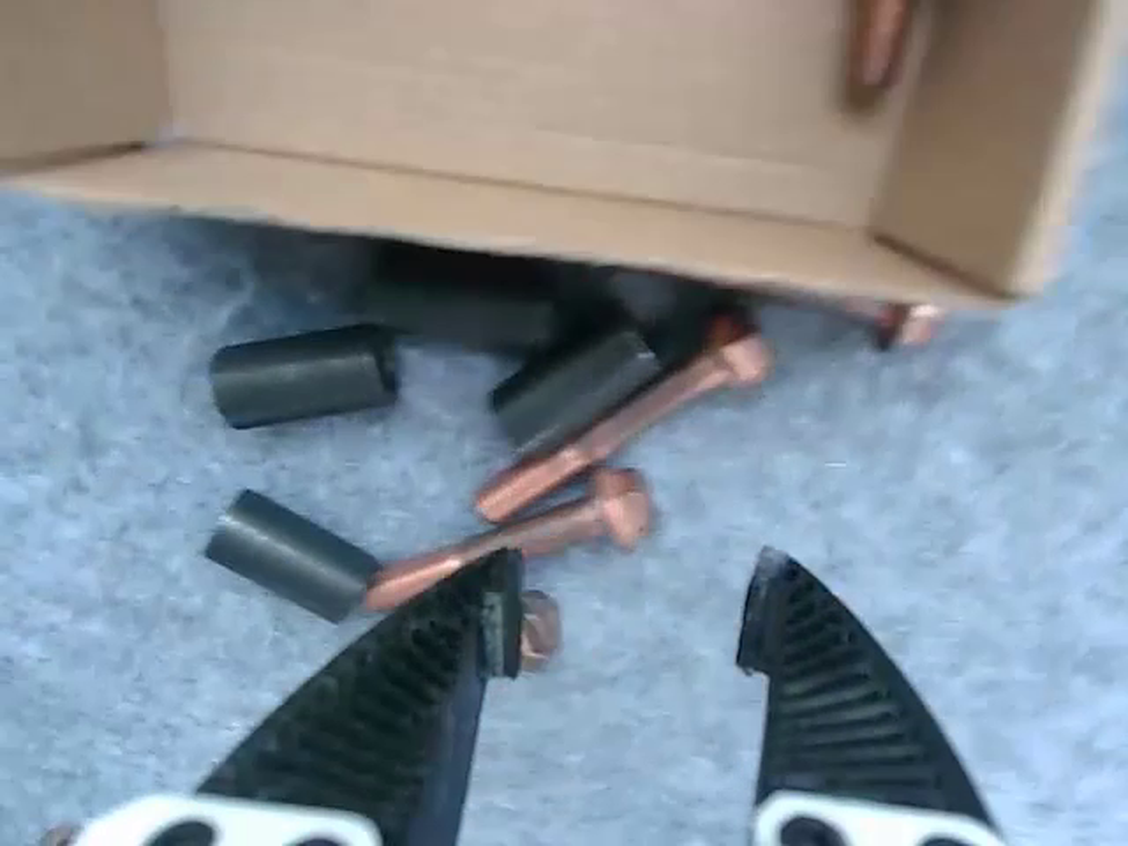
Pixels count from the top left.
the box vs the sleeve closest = box
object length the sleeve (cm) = 3
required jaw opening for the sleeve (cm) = 2
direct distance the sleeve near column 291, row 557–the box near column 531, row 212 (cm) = 10
